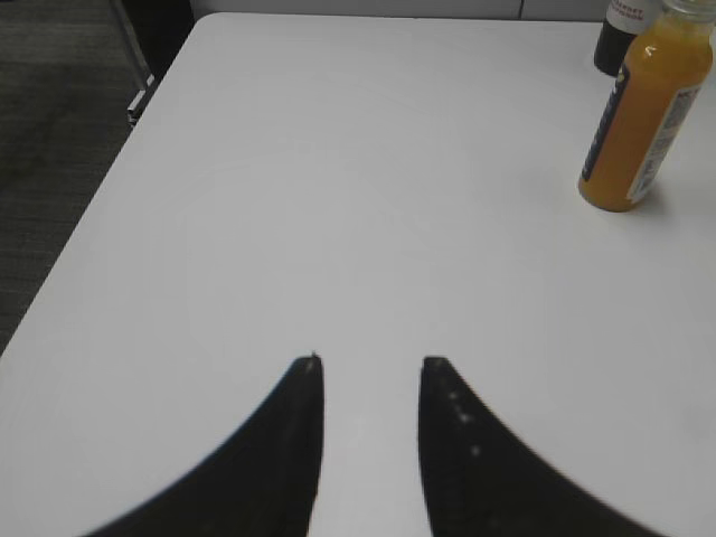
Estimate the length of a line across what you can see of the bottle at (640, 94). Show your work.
Physical span ≈ 5.2 cm
Endpoints: (616, 82), (683, 117)
Apparent span = √((683 - 616)² + (117 - 82)²) = 76 px
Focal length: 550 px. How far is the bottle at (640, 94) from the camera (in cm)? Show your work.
Distance from the camera = focal length · physical span / apparent span = 550 · 5.2 / 76 = 37.6 cm
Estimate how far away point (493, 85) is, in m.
0.585
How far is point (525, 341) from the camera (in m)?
0.387
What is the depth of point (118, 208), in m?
0.499
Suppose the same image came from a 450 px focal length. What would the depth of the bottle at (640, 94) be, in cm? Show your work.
Distance from the camera = focal length · physical span / apparent span = 450 · 5.2 / 76 = 30.8 cm
